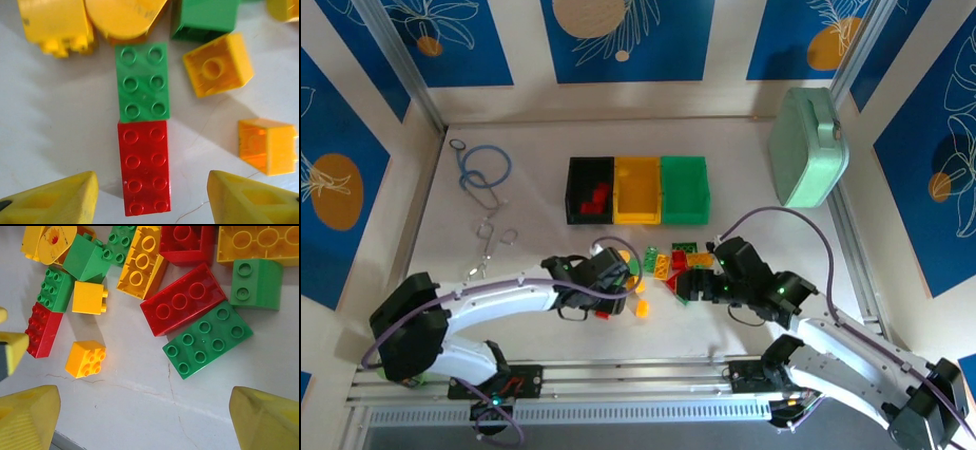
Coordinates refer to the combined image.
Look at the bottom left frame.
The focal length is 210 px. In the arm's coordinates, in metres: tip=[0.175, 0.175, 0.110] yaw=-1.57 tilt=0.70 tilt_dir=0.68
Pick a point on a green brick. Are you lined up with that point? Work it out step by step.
Green brick: pixel (208, 339)
Where the gripper would land if lowered straight down: (193, 369)
Error right in the picture ≈ 0.012 m
Error up in the picture ≈ 0.023 m
Picture right, in the arm's axes = (cos(yaw), sin(yaw)) = (cos(-1.57), sin(-1.57)) = (0.001, -1.000)
Picture up, in the arm's axes = (-sin(yaw), cos(yaw)) = (1.000, 0.001)
Move = error right × picture right + error up × picture up = 0.012 × (0.001, -1.000) + 0.023 × (1.000, 0.001) = (0.023, -0.012) m
New position = tip + move = (0.175, 0.175) + (0.023, -0.012) = (0.198, 0.163) m
Length of the move = √(0.023² + (-0.012)²) = 0.026 m
Lined up (within 0.02 m)? 0.026 ≥ 0.02, so no
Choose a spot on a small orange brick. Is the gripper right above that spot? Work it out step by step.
Small orange brick: pixel (85, 359)
Where the gripper would land if lowered straight down: (193, 369)
Error right in the picture ≈ -0.104 m
Error up in the picture ≈ 0.003 m
Picture right, in the arm's axes = (cos(yaw), sin(yaw)) = (cos(-1.57), sin(-1.57)) = (0.001, -1.000)
Picture up, in the arm's axes = (-sin(yaw), cos(yaw)) = (1.000, 0.001)
Move = error right × picture right + error up × picture up = -0.104 × (0.001, -1.000) + 0.003 × (1.000, 0.001) = (0.003, 0.104) m
New position = tip + move = (0.175, 0.175) + (0.003, 0.104) = (0.178, 0.279) m
Length of the move = √(0.003² + 0.104²) = 0.104 m
Lined up (within 0.02 m)? 0.104 ≥ 0.02, so no
